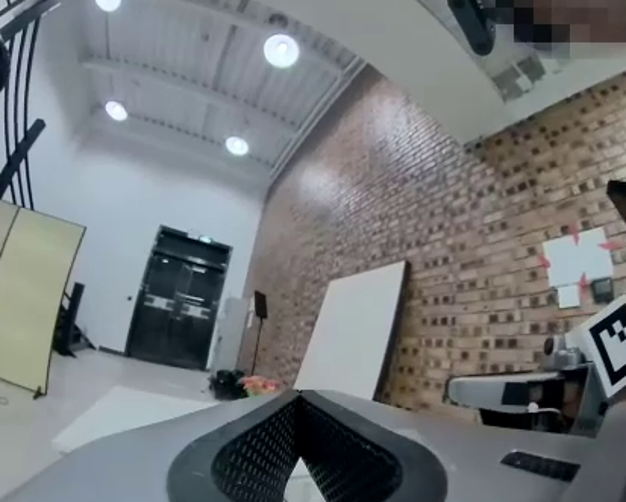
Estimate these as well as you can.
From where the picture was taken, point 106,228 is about 4.208 m away.
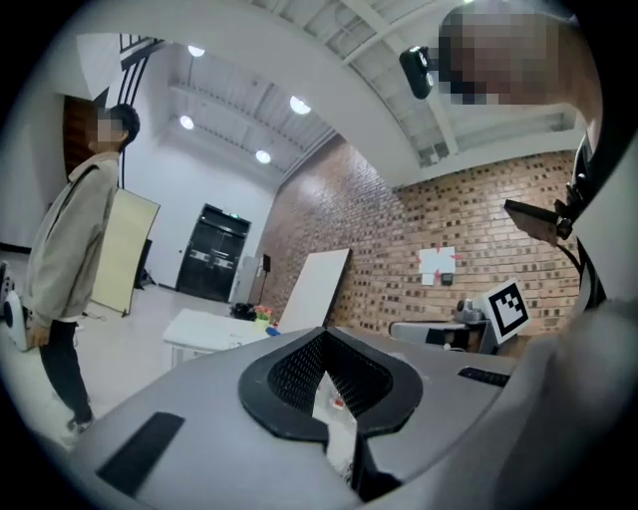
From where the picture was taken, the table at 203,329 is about 0.772 m away.
